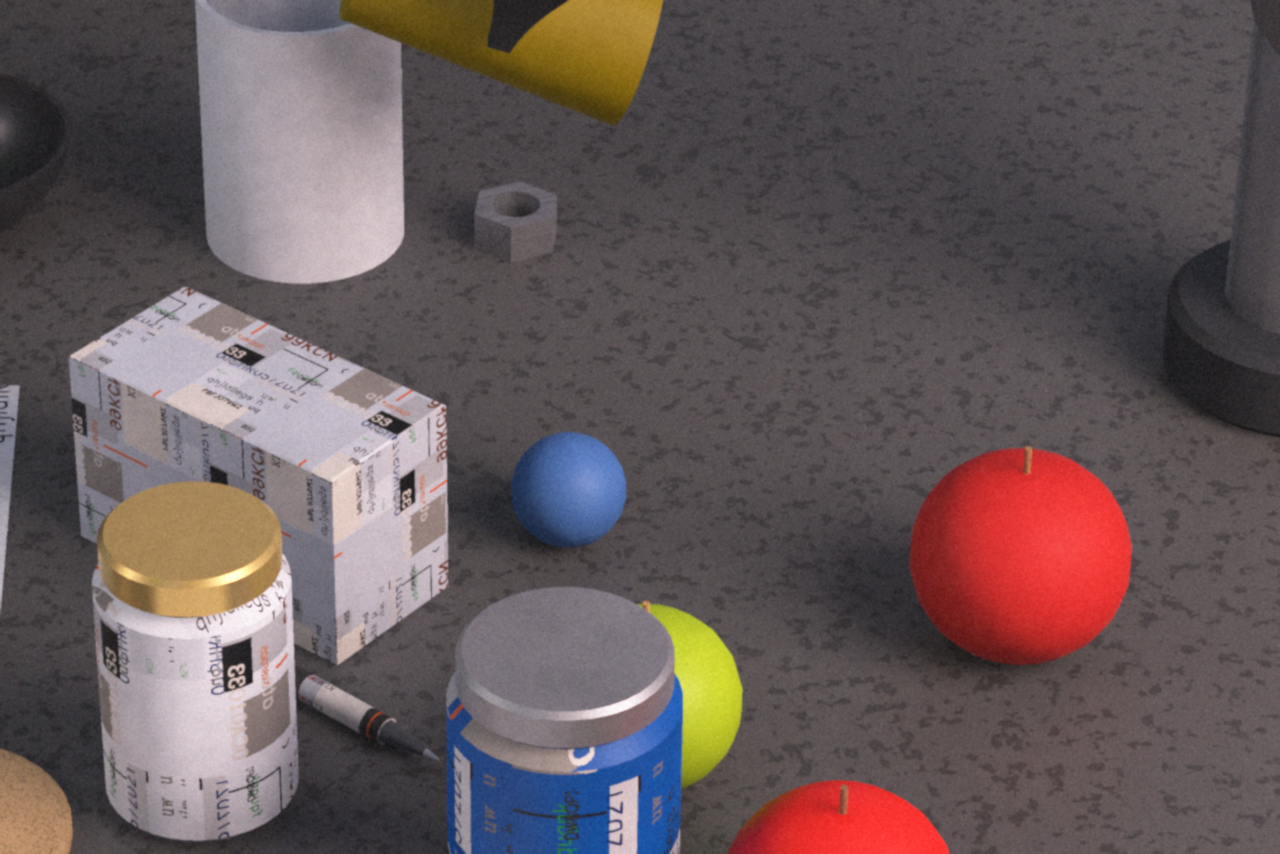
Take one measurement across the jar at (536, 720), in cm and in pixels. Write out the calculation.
True size ≈ 7.5 cm
Endpoints: (446, 720), (682, 720)
Size in the image = 682 − 446 = 236 px
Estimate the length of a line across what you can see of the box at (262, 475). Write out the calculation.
True size ≈ 15.0 cm
Endpoints: (71, 388), (447, 561)
Size in the image = √((447 − 71)² + (561 − 388)²) = 414 px
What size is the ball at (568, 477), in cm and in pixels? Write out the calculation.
True size ≈ 4.2 cm
Endpoints: (568, 432), (568, 547)
Size in the image = 547 − 432 = 115 px
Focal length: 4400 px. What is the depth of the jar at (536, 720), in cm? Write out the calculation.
Distance from the camera = focal length × true size ÷ size in the image = 4400 × 7.5 ÷ 236 = 139.8 cm
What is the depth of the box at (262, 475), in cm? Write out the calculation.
Distance from the camera = focal length × true size ÷ size in the image = 4400 × 15.0 ÷ 414 = 159.4 cm
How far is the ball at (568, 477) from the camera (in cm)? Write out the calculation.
Distance from the camera = focal length × true size ÷ size in the image = 4400 × 4.2 ÷ 115 = 160.7 cm
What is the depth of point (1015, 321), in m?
1.77
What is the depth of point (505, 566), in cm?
162.5
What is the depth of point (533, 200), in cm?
181.4
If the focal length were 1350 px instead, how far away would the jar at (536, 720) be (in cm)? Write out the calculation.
Distance from the camera = focal length × true size ÷ size in the image = 1350 × 7.5 ÷ 236 = 42.9 cm
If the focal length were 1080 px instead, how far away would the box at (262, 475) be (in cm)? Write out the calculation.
Distance from the camera = focal length × true size ÷ size in the image = 1080 × 15.0 ÷ 414 = 39.1 cm
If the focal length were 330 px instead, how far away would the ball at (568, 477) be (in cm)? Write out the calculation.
Distance from the camera = focal length × true size ÷ size in the image = 330 × 4.2 ÷ 115 = 12.1 cm
